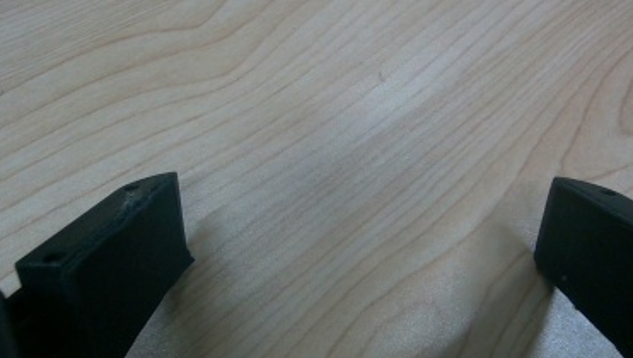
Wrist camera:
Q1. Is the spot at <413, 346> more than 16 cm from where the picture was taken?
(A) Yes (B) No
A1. (B)

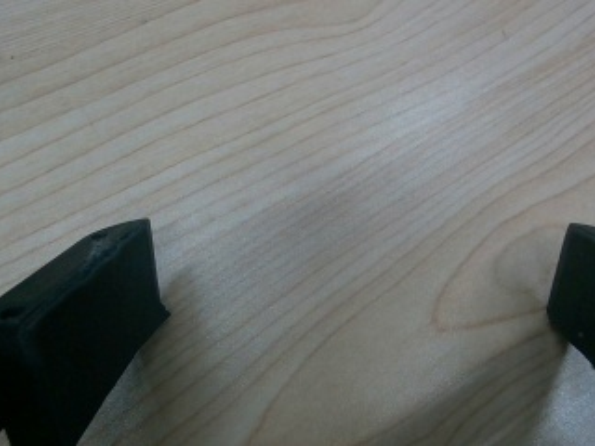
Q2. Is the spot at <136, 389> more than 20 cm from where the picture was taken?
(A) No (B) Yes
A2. (A)

